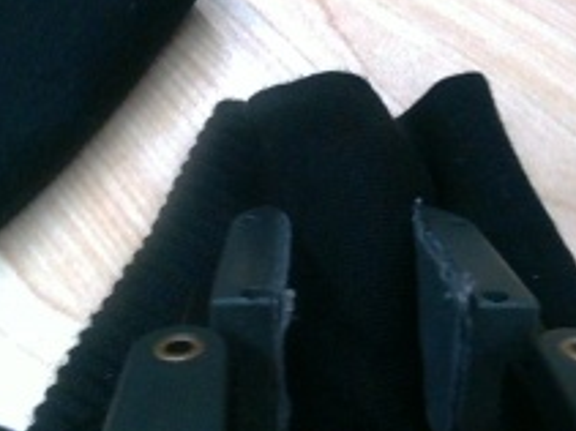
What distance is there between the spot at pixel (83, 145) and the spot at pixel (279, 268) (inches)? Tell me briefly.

Approximately 3 inches.

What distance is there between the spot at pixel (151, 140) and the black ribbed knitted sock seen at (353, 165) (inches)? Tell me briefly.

Approximately 2 inches.

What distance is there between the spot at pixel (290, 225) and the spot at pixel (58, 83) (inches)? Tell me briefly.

Approximately 2 inches.

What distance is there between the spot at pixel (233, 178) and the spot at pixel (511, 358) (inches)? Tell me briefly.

Approximately 2 inches.

